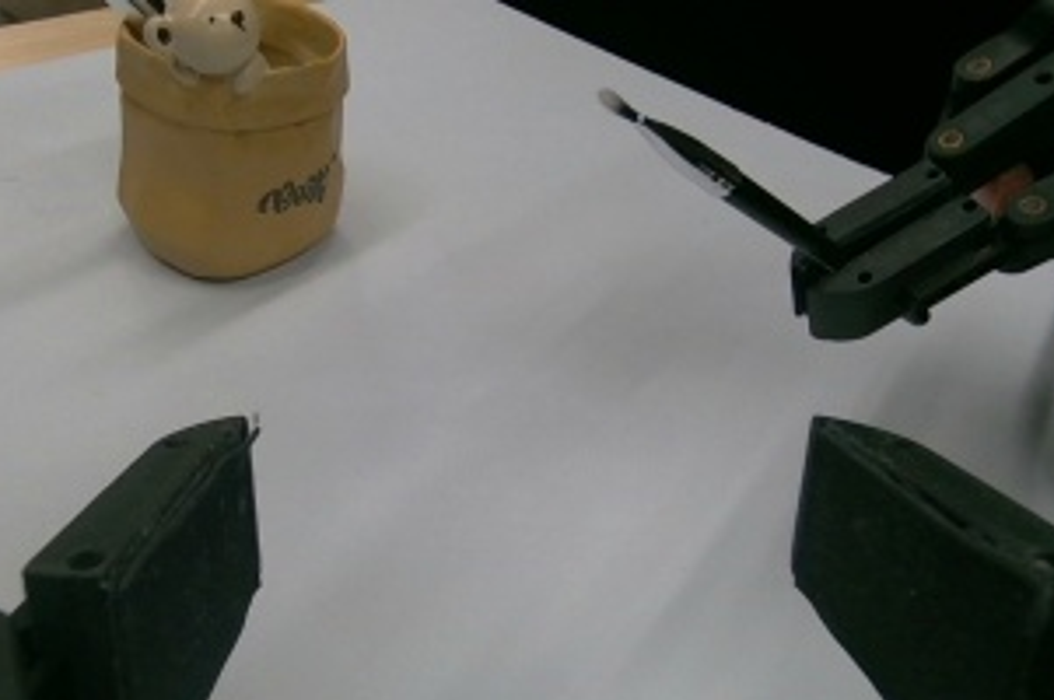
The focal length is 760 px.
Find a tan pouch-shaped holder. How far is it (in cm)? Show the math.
Pixel: (229, 166)
Opposite edges: (122, 145), (339, 139)
Apparent size = √((339 - 122)² + (145 - 139)²) = 217 px
Real size ≈ 7.6 cm
Distance = focal length × real size / apparent size = 760 × 7.6 / 217 = 26.6 cm
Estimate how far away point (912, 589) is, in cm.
7.6
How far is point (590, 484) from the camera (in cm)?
24.6
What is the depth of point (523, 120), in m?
0.425
